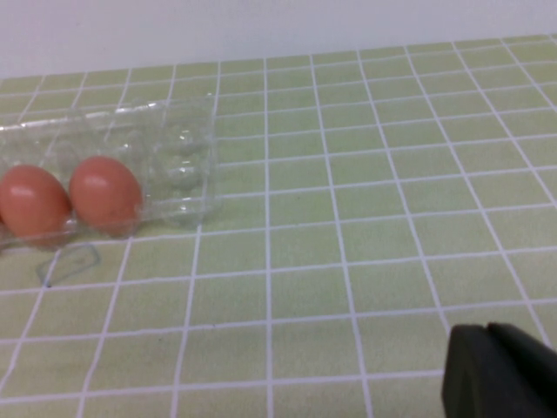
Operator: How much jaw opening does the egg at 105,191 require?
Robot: 4.8cm
